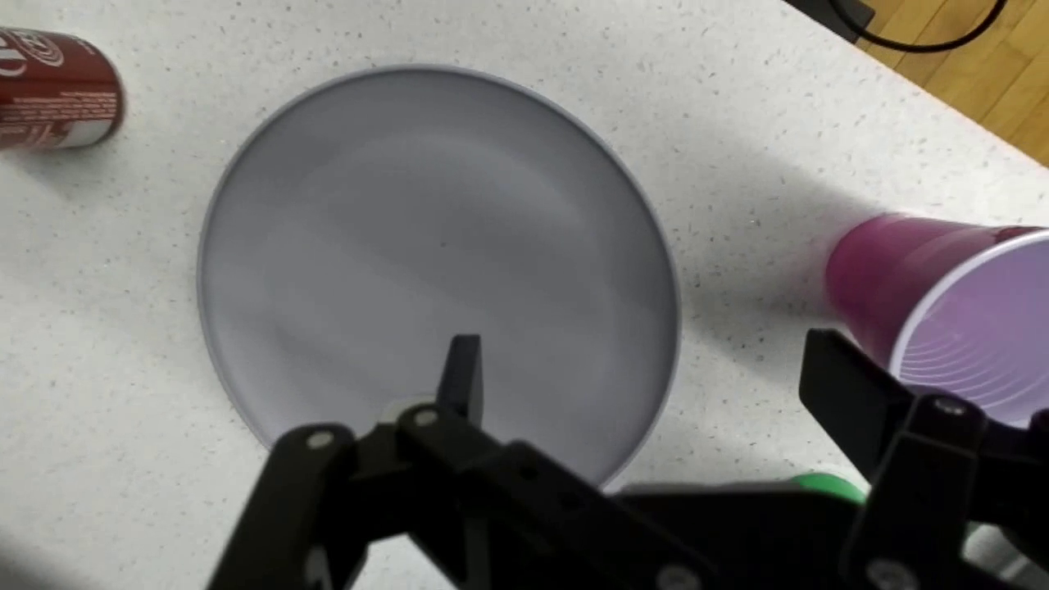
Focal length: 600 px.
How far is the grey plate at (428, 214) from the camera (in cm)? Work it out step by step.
Physical span ≈ 25.7 cm
Opposite edges: (202, 238), (676, 293)
Span in pixels = √((676 - 202)² + (293 - 238)²) = 477 px
Distance from the camera = focal length × physical span / span in pixels = 600 × 25.7 / 477 = 32.3 cm
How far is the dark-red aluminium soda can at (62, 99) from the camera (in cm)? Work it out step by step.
Physical span ≈ 5.5 cm
Opposite edges: (62, 34), (62, 147)
Span in pixels = 147 - 34 = 113 px
Distance from the camera = focal length × physical span / span in pixels = 600 × 5.5 / 113 = 29.2 cm
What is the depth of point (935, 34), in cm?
101.1
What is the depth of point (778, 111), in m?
0.282
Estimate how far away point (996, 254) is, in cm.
17.6
